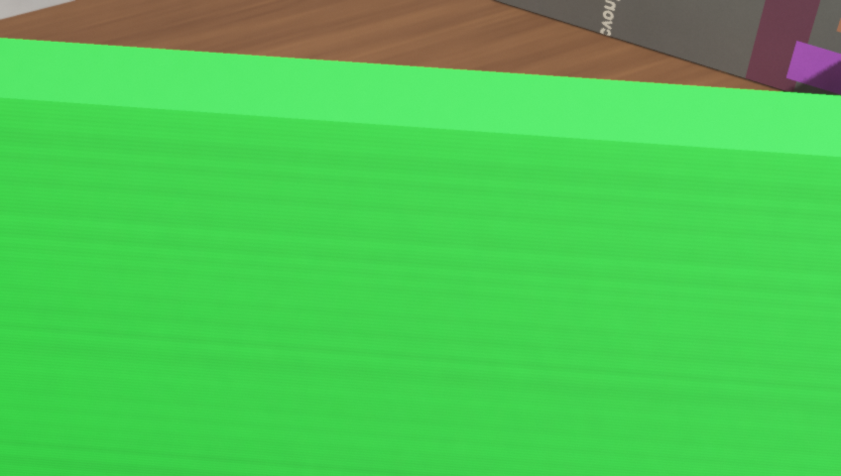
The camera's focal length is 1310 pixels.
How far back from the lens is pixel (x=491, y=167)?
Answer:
13.2 cm
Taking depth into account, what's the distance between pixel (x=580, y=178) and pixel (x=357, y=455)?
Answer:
5.5 cm
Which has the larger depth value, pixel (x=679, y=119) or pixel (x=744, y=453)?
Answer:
pixel (x=744, y=453)
